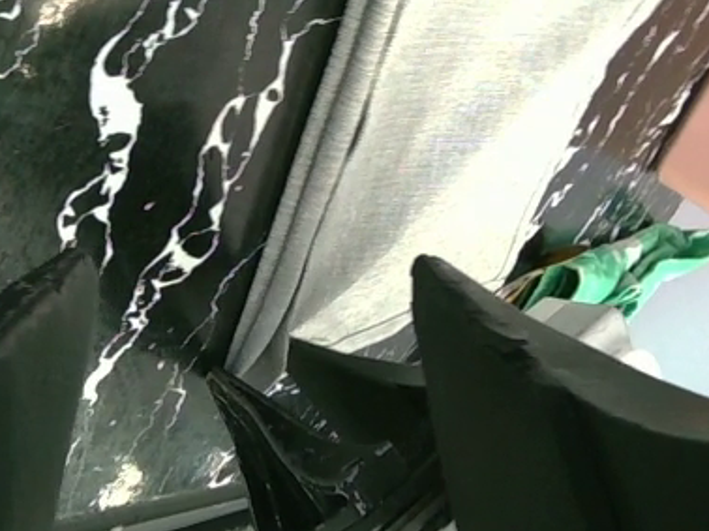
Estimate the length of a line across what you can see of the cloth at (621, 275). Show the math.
True size ≈ 6.1 cm
Edge pixels: (609, 244), (634, 310)
Size in pixels = √((634 − 609)² + (310 − 244)²) = 71 px
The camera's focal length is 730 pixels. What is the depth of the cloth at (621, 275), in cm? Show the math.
Distance from the camera = focal length × true size ÷ size in pixels = 730 × 6.1 ÷ 71 = 62.7 cm
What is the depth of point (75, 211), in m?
0.222
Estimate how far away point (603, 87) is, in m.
0.464
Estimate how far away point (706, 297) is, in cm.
81.8
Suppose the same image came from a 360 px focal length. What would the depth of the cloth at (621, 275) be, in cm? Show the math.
Distance from the camera = focal length × true size ÷ size in pixels = 360 × 6.1 ÷ 71 = 30.9 cm
